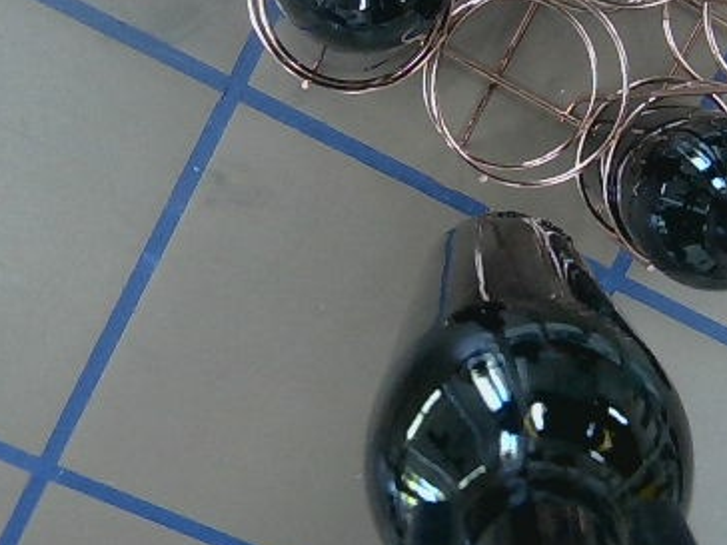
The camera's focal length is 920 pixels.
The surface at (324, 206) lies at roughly 0.507 m from the camera.
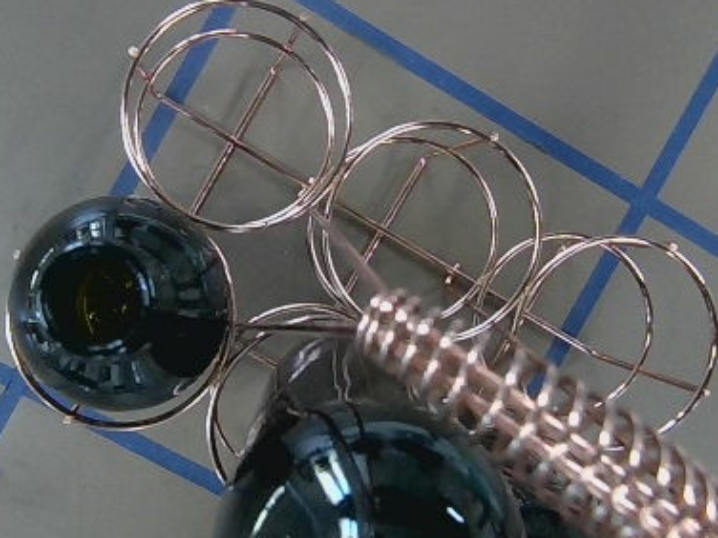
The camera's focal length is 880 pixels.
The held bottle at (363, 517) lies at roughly 0.169 m from the camera.
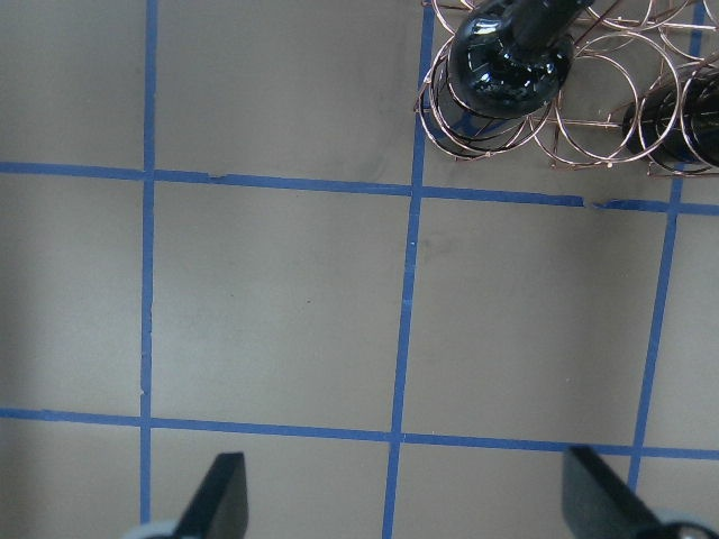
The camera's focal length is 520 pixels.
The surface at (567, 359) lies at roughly 0.495 m from the camera.
